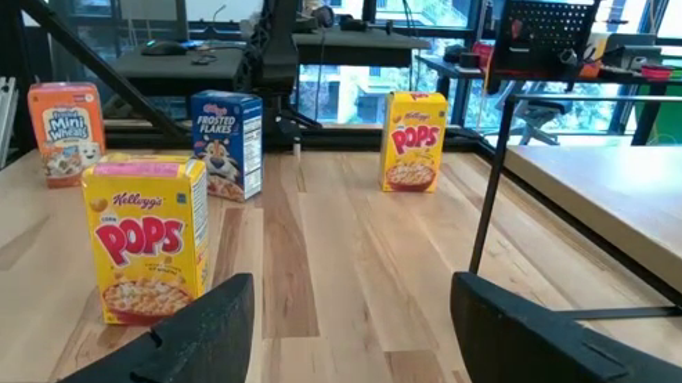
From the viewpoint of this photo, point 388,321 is 35.9 cm away.
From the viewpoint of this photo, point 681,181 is 59.9 cm away.
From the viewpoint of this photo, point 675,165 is 66.9 cm away.
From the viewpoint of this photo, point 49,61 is 75.9 cm away.
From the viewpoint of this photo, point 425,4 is 383.6 cm away.
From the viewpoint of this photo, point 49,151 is 53.0 cm away.
